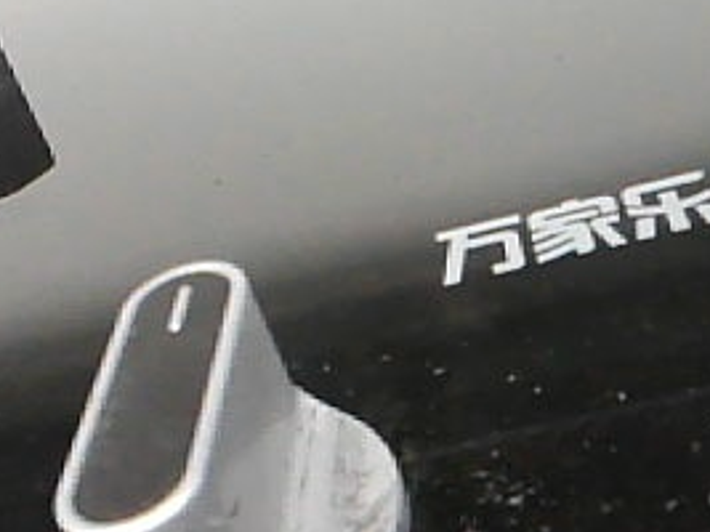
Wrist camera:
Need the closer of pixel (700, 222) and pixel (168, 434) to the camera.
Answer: Pixel (168, 434)
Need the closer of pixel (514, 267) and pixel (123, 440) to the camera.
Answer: Pixel (123, 440)
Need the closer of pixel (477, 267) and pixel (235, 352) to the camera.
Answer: Pixel (235, 352)
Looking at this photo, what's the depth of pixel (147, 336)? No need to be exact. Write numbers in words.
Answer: One hundred fifty-six millimetres
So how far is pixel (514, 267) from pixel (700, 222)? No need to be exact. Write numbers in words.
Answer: Thirty-one millimetres
